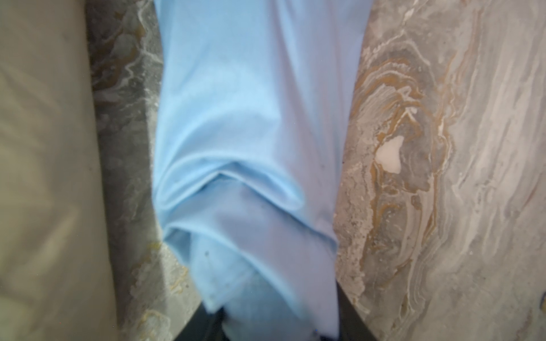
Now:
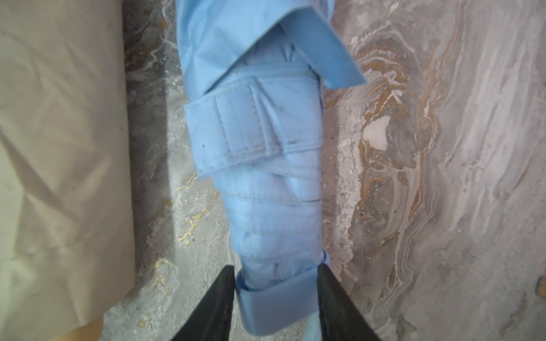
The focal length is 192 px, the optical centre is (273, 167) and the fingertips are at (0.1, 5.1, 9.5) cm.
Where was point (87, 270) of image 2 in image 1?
out of view
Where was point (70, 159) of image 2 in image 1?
[19, 224]
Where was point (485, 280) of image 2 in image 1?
[494, 300]
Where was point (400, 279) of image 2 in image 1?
[412, 308]
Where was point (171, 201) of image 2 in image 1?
[159, 244]
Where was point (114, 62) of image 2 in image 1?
[75, 85]
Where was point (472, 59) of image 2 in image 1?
[487, 72]
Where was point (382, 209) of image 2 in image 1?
[394, 236]
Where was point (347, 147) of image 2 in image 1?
[358, 172]
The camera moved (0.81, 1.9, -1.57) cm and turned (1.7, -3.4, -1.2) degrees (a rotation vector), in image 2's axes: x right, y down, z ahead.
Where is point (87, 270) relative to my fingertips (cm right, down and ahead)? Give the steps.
Same point in image 1: out of view, so can't triangulate
Depth by eye ≈ 7.9 cm
Right of the camera ≈ -7.6 cm
Down from the camera ≈ 4.0 cm
Offset = (right, down, depth) − fingertips = (-7.6, 4.0, 7.9) − (0.1, 5.1, 9.5) = (-7.7, -1.1, -1.6) cm
If I closed now, would that point be between the fingertips? no
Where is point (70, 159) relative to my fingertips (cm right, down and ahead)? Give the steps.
Same point in image 1: (19, 224)
Lens distortion: small
With the camera's turn undone = (19, 224) rotated by (-1.7, 3.4, 1.2) degrees = (45, 221)
Parallax in y = 221 − 159 = 62 px
Pixels from centre = 221 − 167 = 54 px
Depth = (focal length × move down − pixels from centre × move ahead) ÷ parallax = (192 × 1.9 − 54 × (-1.57)) ÷ 62 = (364.8 − (-84.78)) ÷ 62 = 449.58 ÷ 62 = 7.3 cm
Right of the camera = (x − centre x) × depth ÷ focal length = (70 − 273) × 7.3 ÷ 192 = -7.7 cm
Down from the camera = (y − centre y) × depth ÷ focal length = (159 − 167) × 7.3 ÷ 192 = -0.3 cm
Offset = (right, down, depth) − fingertips = (-7.7, -0.3, 7.3) − (0.1, 5.1, 9.5) = (-7.8, -5.4, -2.2) cm
If I closed now, would that point be between the fingertips? no
